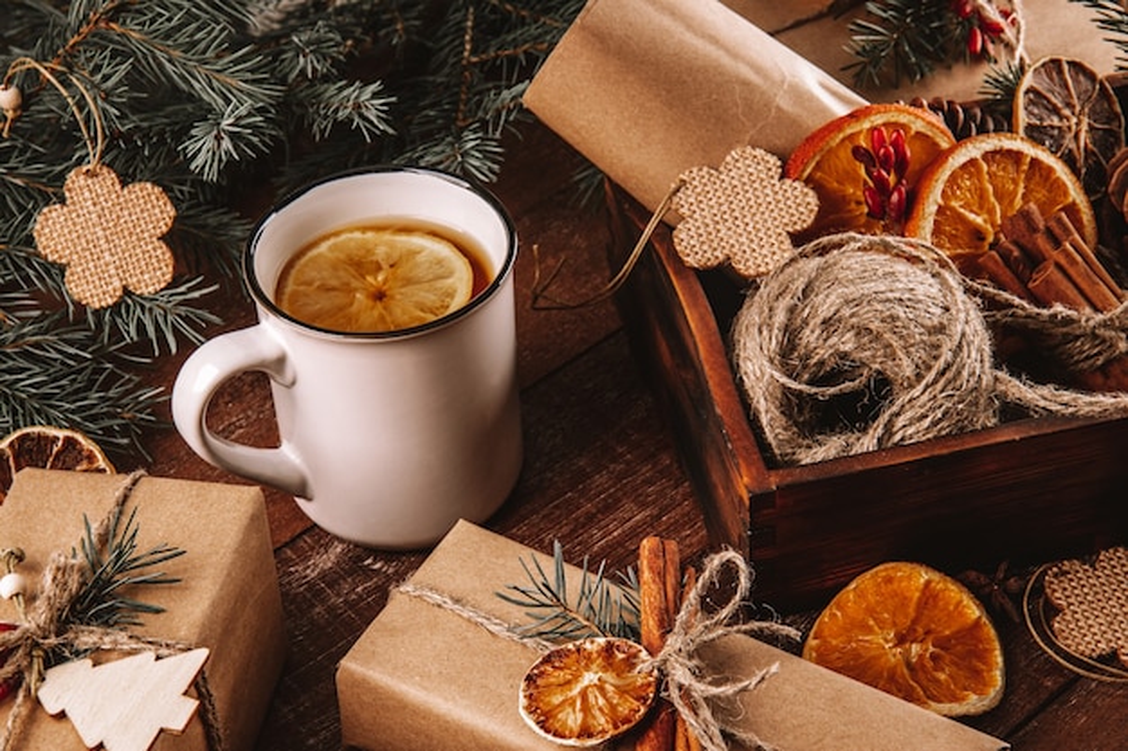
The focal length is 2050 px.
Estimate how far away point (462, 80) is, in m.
0.751
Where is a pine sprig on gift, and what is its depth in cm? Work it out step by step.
Pixel: (579, 609)
Endpoints: (498, 593), (636, 613)
Apparent size = sqrt((636 - 498)^2 + (613 - 593)^2) = 139 px
Real size ≈ 4.0 cm
Distance = focal length * real size / apparent size = 2050 * 4.0 / 139 = 59.0 cm
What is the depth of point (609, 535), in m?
0.667
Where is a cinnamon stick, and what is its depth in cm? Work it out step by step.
Pixel: (1060, 258)
Endpoints: (1013, 217), (1105, 310)
Apparent size = sqrt((1105 - 1013)^2 + (310 - 217)^2) = 131 px
Real size ≈ 4.1 cm
Distance = focal length * real size / apparent size = 2050 * 4.1 / 131 = 64.2 cm
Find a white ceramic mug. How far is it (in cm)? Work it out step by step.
Pixel: (375, 388)
Endpoints: (372, 546), (379, 168)
Apparent size = sqrt((379 - 372)^2 + (546 - 168)^2) = 378 px
Real size ≈ 11.7 cm
Distance = focal length * real size / apparent size = 2050 * 11.7 / 378 = 63.5 cm
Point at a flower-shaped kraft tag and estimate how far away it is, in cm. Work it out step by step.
Pixel: (741, 213)
Endpoints: (674, 233), (813, 193)
Apparent size = sqrt((813 - 674)^2 + (233 - 193)^2) = 145 px
Real size ≈ 4.6 cm
Distance = focal length * real size / apparent size = 2050 * 4.6 / 145 = 65.0 cm
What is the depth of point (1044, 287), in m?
0.640
